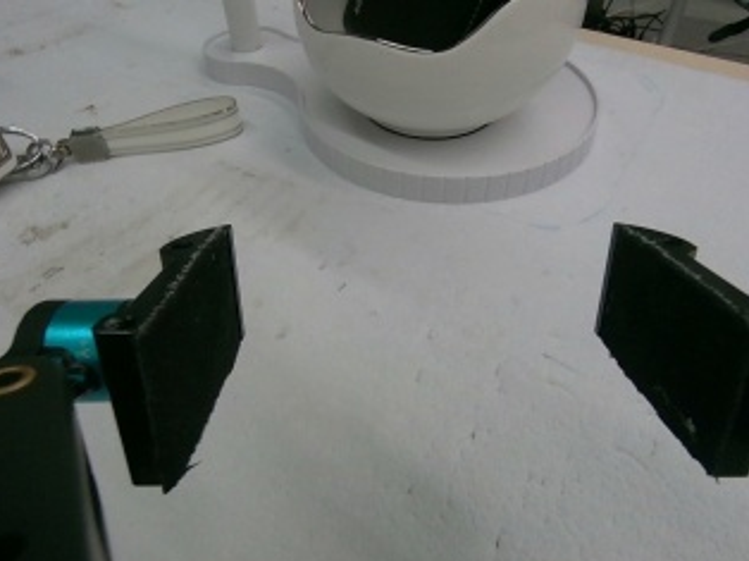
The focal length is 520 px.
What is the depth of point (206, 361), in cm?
9.2
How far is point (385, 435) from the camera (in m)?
0.169
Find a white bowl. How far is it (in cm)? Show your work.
Pixel: (432, 94)
Opposite edges: (313, 69), (559, 69)
Apparent size = 559 - 313 = 246 px
Real size ≈ 11.1 cm
Distance = focal length × real size / apparent size = 520 × 11.1 / 246 = 23.5 cm
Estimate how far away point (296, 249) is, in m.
0.228
